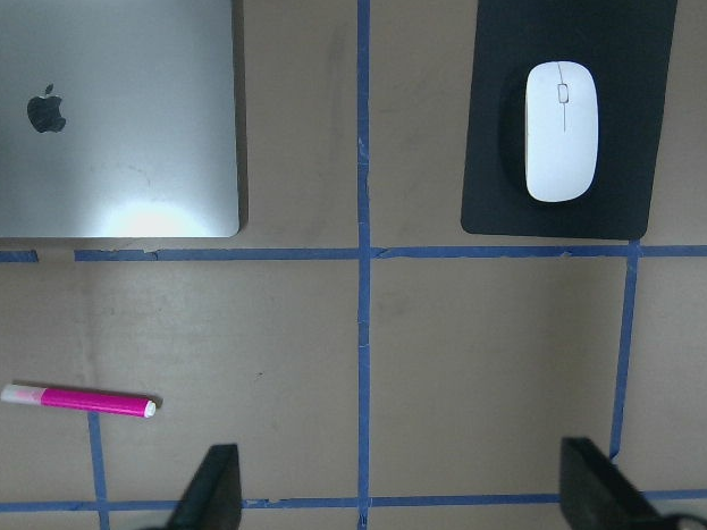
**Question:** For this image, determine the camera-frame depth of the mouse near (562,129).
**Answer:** 0.413 metres.

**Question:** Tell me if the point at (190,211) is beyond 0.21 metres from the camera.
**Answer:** Yes.

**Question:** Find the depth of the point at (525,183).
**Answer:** 0.448 metres.

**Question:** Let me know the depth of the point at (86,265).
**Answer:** 0.458 metres.

